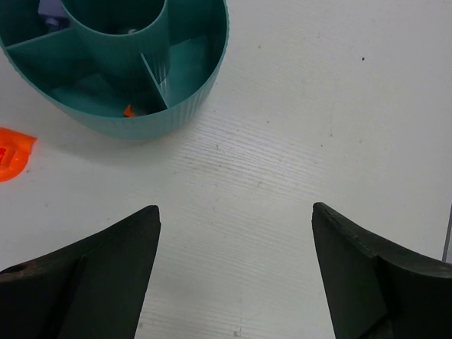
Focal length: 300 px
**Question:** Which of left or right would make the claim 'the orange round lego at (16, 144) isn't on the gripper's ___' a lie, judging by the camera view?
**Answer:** Left

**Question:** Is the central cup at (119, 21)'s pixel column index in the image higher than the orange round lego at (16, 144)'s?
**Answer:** Yes

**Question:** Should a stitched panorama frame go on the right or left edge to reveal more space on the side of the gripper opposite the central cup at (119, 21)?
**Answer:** Right

